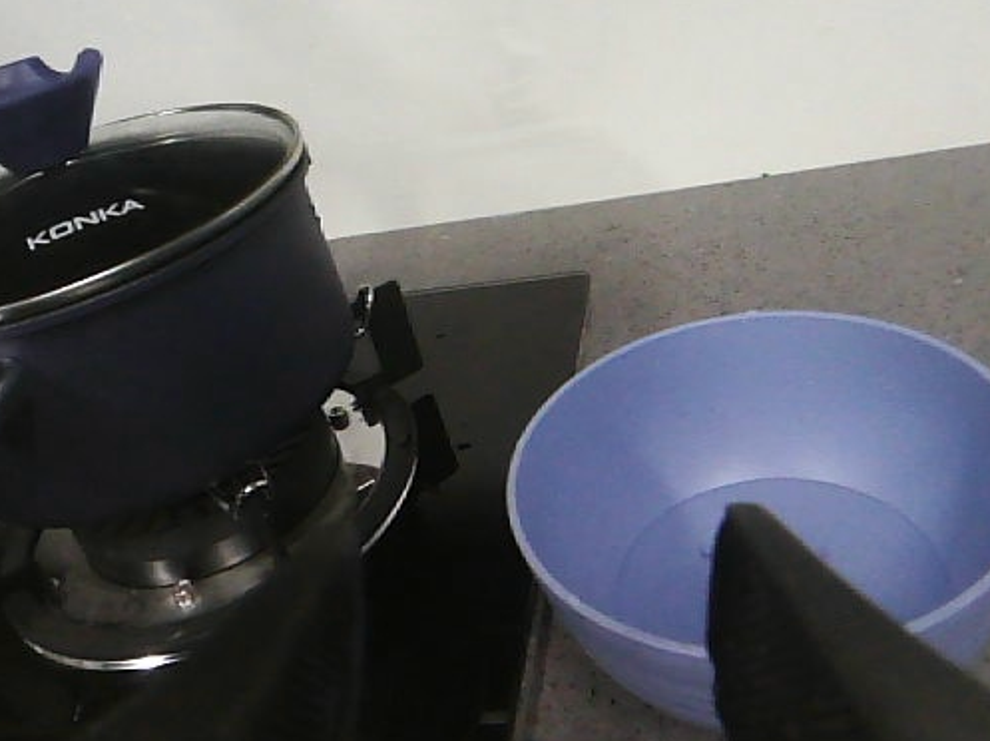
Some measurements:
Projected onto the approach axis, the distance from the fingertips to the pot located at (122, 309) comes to 18.5 cm.
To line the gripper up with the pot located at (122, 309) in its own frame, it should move 12.5 cm to the left and 3.2 cm down.
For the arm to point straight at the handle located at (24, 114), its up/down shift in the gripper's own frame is 1.7 cm up.
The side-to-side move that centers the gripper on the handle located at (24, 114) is 17.6 cm to the left.
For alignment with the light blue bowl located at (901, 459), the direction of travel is right.
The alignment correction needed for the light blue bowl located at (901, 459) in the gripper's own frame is 12.4 cm to the right and 8.9 cm down.
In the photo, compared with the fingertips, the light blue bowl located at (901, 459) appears higher.
